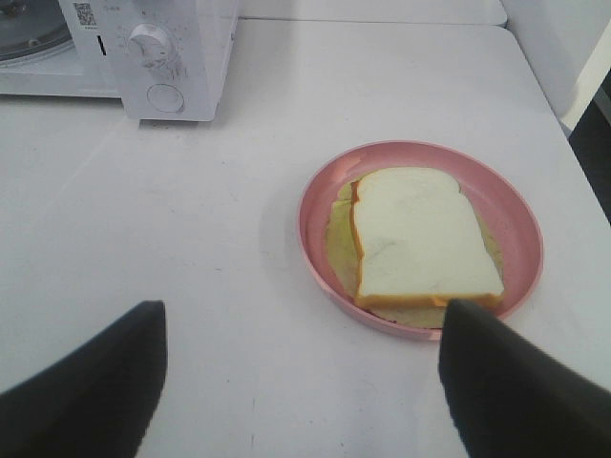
- Any idea how far the sandwich located at (420,239) is from the pink plate located at (320,204), in m? A rough figure will do. Tell me briefly.
- ~0.11 m
- Pick the nearer of point (81,42) and the sandwich located at (420,239). Tell me briefly.
- That's the sandwich located at (420,239).
- Quick one: the pink plate located at (320,204) or point (280,30), which is farther out from the camera? Tell me briefly.
- I think point (280,30).
